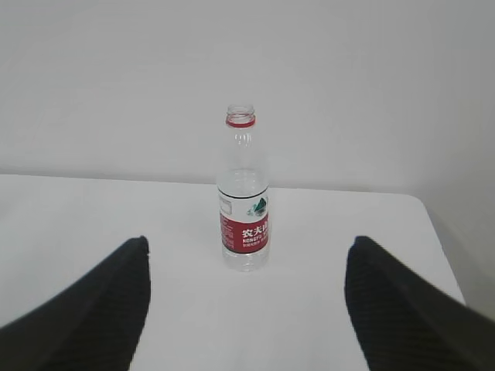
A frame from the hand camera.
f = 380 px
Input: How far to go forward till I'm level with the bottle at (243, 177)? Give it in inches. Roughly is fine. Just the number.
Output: 11
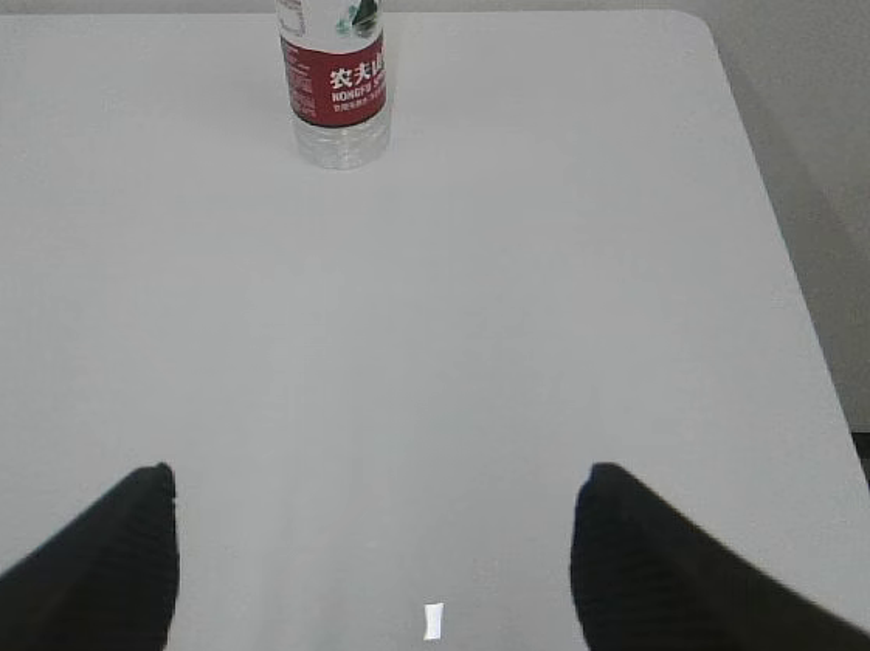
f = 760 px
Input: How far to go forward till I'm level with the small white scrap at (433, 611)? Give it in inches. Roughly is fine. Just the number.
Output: 6
